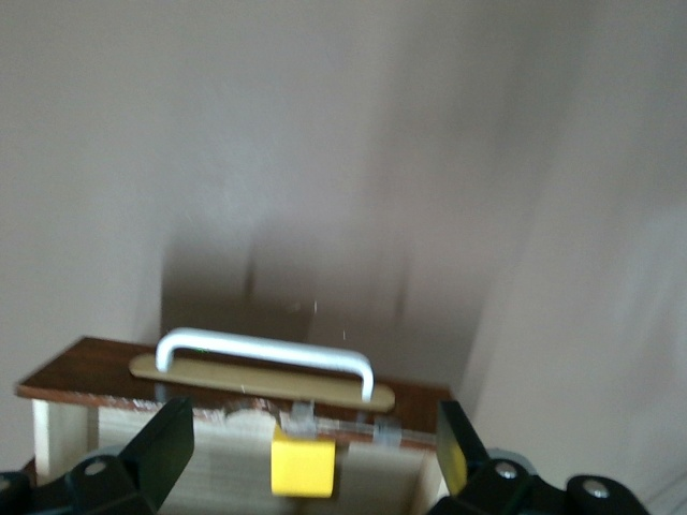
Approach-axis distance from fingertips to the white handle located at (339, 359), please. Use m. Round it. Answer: ~0.14 metres
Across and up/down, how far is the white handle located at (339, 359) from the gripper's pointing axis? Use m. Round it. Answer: 0.01 metres to the right, 0.03 metres down
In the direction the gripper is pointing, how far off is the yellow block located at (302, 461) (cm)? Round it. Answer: ~14 centimetres
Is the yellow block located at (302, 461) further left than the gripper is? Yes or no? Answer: yes
